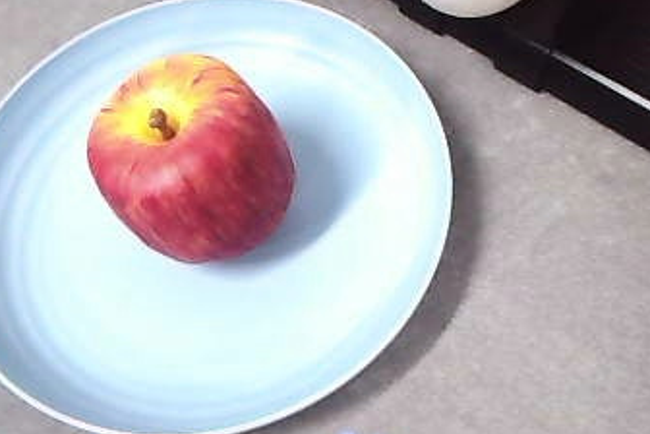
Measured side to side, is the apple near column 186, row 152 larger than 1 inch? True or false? True.
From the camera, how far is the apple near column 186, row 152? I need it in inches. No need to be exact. 12 inches.
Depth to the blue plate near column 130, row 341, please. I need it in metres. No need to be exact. 0.34 metres.
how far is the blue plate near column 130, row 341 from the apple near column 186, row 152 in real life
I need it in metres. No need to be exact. 0.09 metres.
